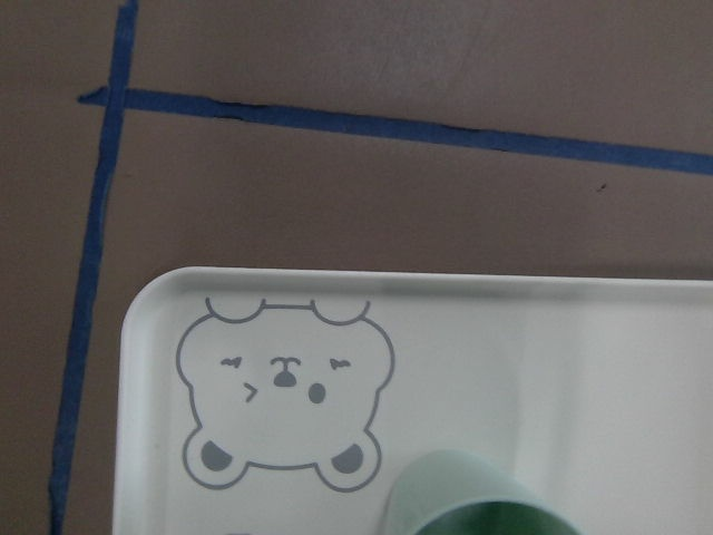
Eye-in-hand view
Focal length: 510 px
What's the camera depth reading for the spot at column 196, row 112, in m?
=> 0.251 metres
What's the camera depth reading for the spot at column 643, row 320, in m?
=> 0.249 metres
What's the camera depth reading for the spot at column 144, row 73, in m?
=> 0.252 metres
What's the camera depth reading for the spot at column 585, row 341, in m?
=> 0.248 metres
What's the camera depth reading for the spot at column 177, row 36, in m?
=> 0.253 metres
What's the camera depth reading for the spot at column 166, row 40, in m?
=> 0.252 metres
